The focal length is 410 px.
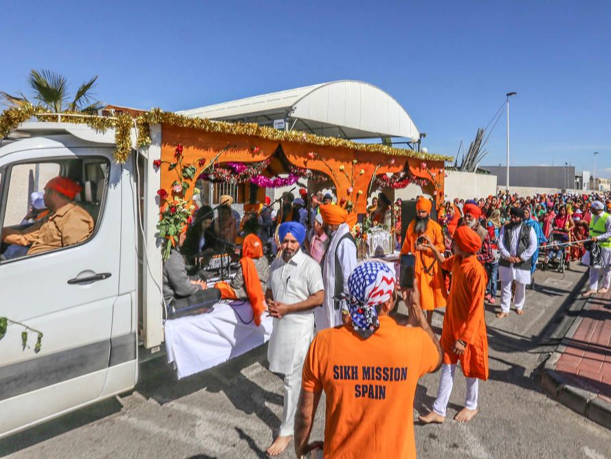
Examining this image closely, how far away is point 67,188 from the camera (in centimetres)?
343

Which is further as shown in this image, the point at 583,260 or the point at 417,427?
the point at 583,260

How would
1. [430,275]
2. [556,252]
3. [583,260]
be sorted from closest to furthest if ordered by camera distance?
[430,275]
[583,260]
[556,252]

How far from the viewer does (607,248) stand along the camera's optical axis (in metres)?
8.61

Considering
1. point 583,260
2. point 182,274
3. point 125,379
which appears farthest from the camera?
point 583,260

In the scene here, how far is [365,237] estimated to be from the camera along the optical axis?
8.20 metres

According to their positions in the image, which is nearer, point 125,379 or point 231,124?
point 125,379

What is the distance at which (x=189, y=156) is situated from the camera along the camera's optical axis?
4.50m

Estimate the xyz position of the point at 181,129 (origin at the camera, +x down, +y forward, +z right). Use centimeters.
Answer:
(-106, 437, -132)

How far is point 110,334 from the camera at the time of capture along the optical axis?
3.37 m

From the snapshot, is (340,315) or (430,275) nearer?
(340,315)

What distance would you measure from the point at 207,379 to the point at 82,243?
93.0 inches

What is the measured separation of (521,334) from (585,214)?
14.2 metres

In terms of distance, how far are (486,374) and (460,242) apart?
3.85 feet

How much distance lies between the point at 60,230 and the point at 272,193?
502 inches

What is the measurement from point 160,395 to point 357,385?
330 centimetres

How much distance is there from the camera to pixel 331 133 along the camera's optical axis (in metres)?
16.2

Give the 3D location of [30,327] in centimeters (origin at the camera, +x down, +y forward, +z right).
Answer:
(71, 295, -198)

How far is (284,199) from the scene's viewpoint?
10.9 metres

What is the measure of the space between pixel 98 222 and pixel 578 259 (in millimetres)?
14480

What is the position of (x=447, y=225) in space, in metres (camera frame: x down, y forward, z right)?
(-0.10, 10.02, 3.40)

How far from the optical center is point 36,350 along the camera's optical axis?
2.99 metres

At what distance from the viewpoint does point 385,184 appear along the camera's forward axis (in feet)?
31.9
